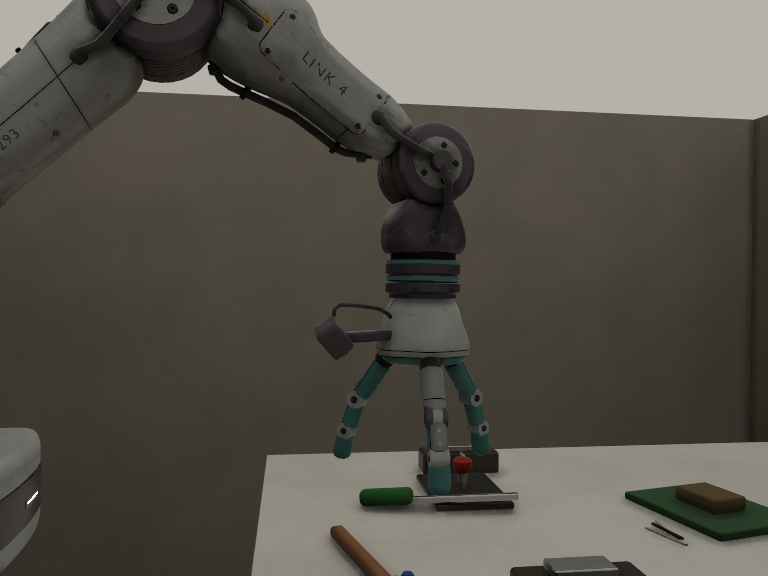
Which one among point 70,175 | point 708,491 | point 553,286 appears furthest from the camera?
point 553,286

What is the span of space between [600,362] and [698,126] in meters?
1.022

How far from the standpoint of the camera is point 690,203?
2.692m

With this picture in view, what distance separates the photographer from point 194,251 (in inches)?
95.70

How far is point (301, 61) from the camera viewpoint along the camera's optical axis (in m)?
0.484

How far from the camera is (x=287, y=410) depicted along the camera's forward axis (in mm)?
2484

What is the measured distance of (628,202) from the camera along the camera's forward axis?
2.656 metres

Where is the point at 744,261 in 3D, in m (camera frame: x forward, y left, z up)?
(2.728, -1.458, 0.107)

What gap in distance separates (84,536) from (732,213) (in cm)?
275.3

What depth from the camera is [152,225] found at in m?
2.410

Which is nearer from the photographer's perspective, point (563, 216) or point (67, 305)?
point (67, 305)

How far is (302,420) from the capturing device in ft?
8.175

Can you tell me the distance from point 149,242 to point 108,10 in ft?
6.828

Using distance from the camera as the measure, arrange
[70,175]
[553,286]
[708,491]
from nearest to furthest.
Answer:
[708,491] → [70,175] → [553,286]

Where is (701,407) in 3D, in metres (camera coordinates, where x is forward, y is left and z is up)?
(2.710, -1.275, -0.480)

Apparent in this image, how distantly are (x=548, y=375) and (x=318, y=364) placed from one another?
2.925ft

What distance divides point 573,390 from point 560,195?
76.1 centimetres

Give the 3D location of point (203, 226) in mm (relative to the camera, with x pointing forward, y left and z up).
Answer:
(2434, 651, 222)

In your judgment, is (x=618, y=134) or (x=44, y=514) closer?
(x=44, y=514)

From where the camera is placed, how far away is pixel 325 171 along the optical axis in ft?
8.175

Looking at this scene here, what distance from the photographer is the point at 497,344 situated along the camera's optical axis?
8.499ft

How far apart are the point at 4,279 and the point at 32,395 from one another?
1.364ft

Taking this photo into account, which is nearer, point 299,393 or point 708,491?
point 708,491
